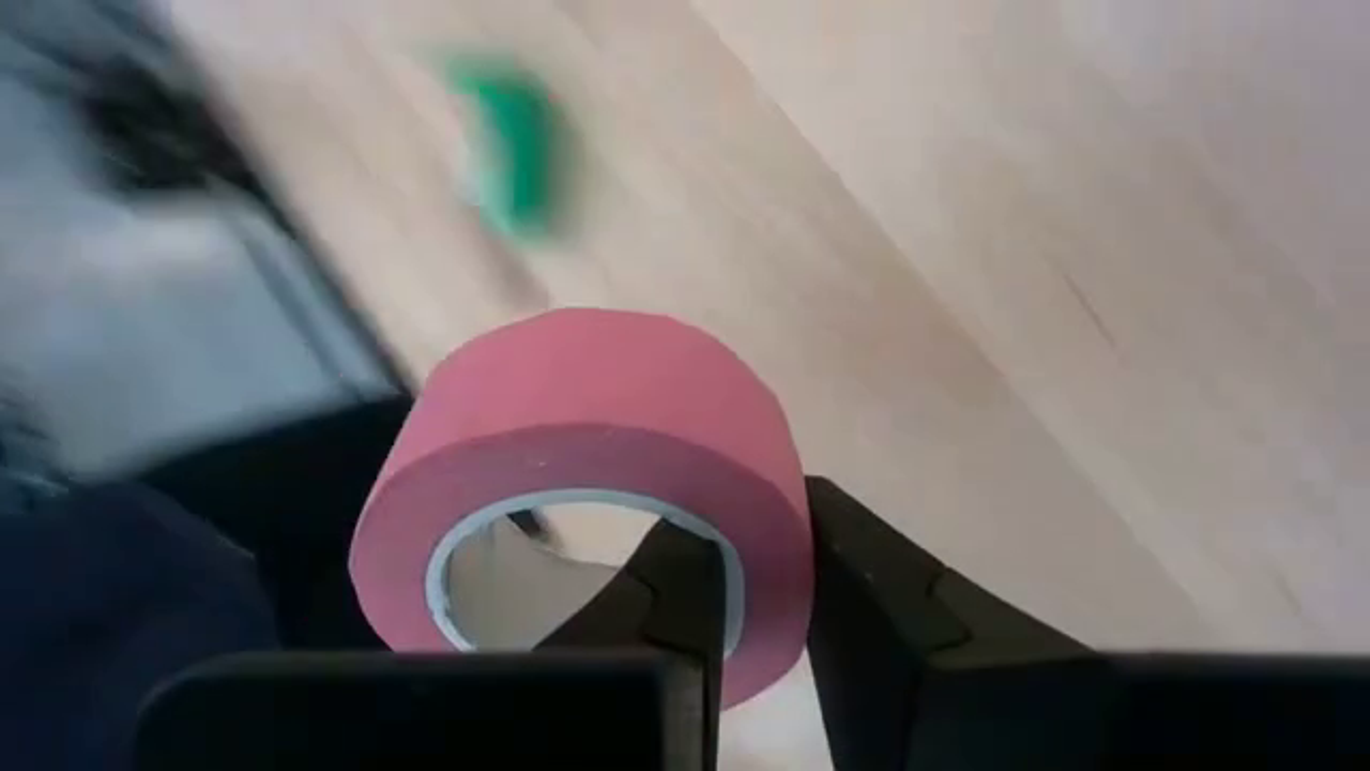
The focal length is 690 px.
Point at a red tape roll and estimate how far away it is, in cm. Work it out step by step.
Location: (591, 405)
Opposite edges: (388, 459), (808, 530)
Span in the image = sqrt((808 - 388)^2 + (530 - 459)^2) = 426 px
Real span ≈ 5.0 cm
Depth = focal length * real span / span in the image = 690 * 5.0 / 426 = 8.1 cm
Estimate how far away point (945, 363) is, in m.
0.150
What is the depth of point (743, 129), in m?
0.160
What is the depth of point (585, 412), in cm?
7.5
